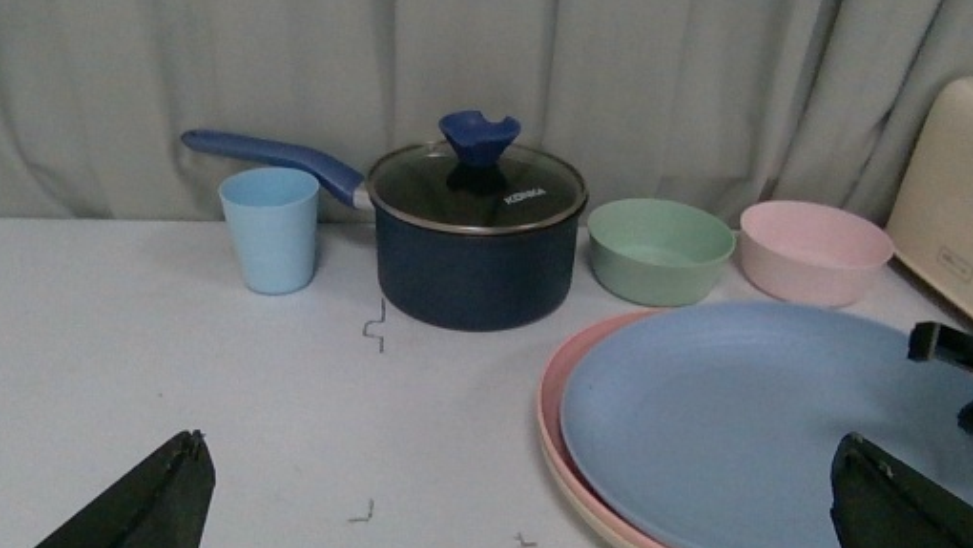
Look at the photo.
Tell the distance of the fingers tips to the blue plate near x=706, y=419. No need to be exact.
approximately 16 in
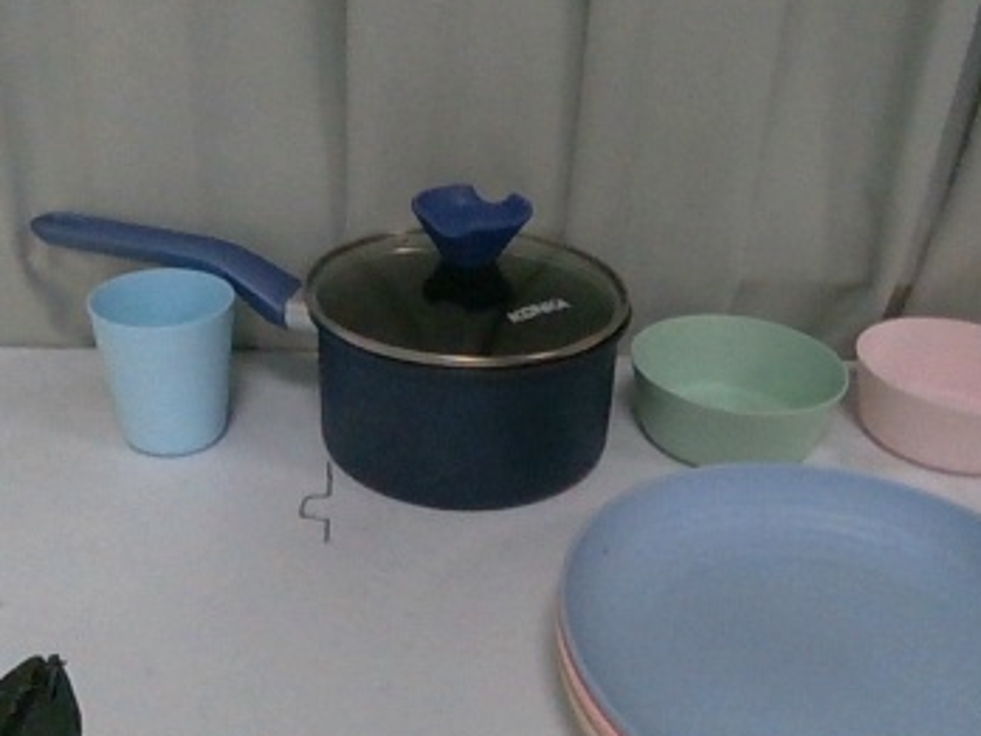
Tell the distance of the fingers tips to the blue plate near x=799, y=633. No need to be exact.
approximately 16 in
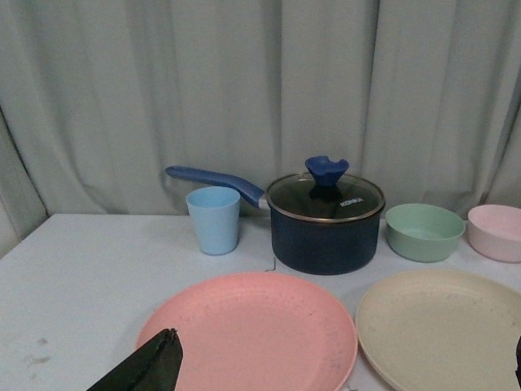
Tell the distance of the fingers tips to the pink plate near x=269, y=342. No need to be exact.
approximately 14 in
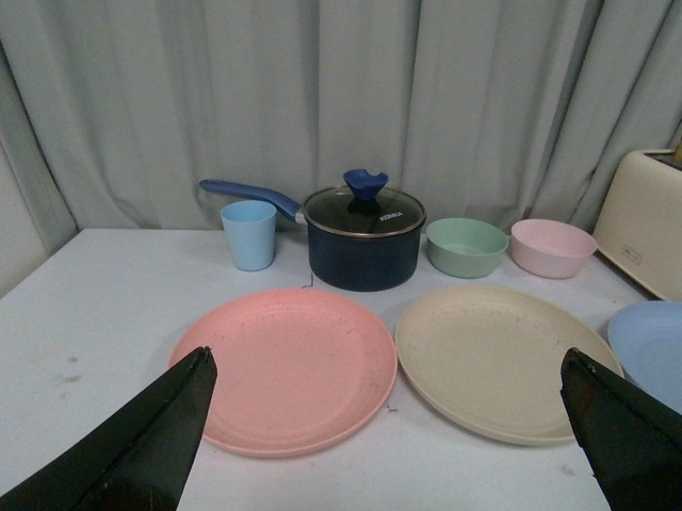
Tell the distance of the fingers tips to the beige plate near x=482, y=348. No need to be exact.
approximately 16 in
